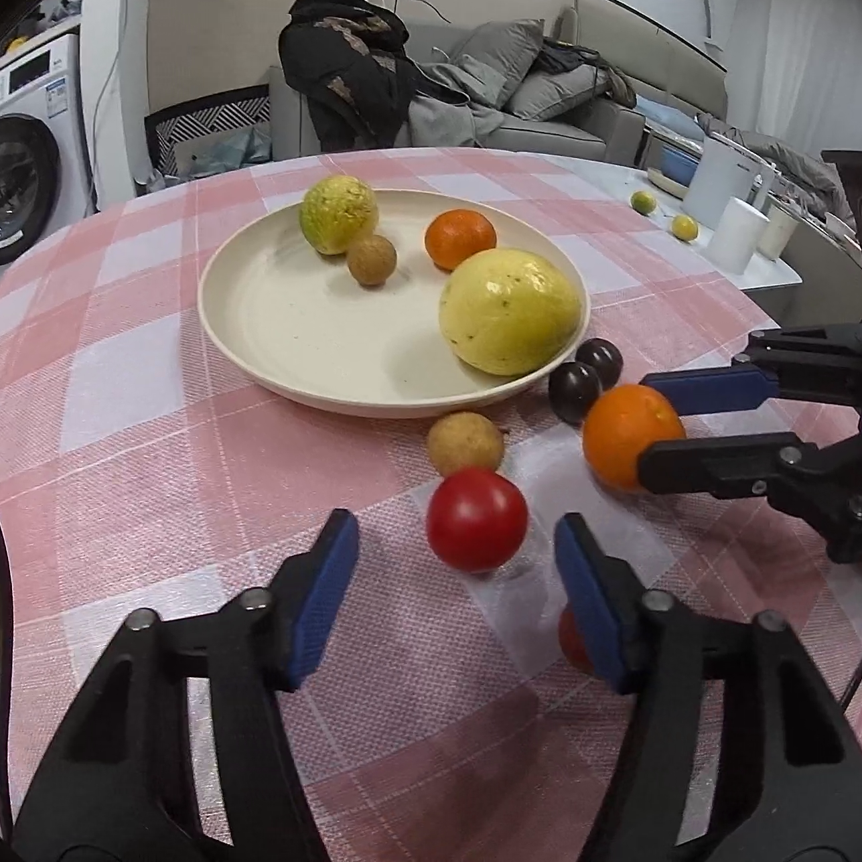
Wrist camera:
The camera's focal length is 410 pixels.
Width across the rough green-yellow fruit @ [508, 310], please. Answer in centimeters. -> 5.9 cm
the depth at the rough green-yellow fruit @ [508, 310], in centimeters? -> 16.8 cm
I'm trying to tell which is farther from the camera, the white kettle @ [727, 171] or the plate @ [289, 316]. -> the white kettle
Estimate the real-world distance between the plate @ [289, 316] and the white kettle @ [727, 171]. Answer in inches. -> 43.7 in
